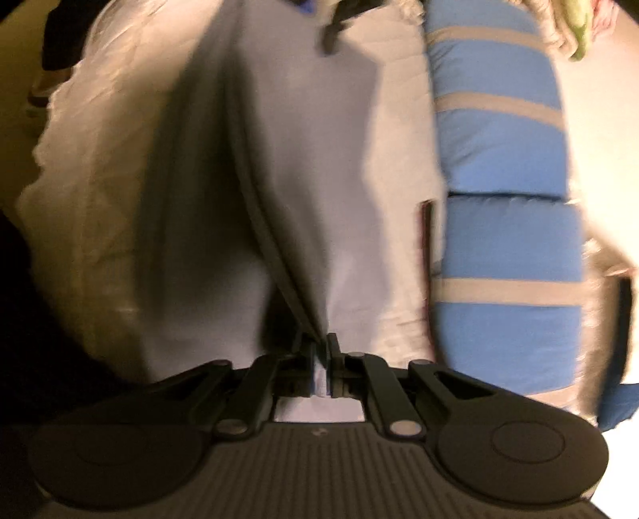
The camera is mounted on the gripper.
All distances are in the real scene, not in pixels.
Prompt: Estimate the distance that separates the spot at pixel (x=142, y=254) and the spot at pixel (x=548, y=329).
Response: ~60.9 centimeters

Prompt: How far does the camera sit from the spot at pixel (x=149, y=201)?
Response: ~15.3 centimeters

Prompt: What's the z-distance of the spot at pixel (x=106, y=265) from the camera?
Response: ~14.2 centimeters

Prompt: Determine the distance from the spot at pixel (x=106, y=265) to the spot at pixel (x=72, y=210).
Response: ~4.2 centimeters

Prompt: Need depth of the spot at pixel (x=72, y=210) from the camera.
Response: ~13.0 centimeters

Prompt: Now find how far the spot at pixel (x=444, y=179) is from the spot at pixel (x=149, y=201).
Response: ~54.8 centimeters

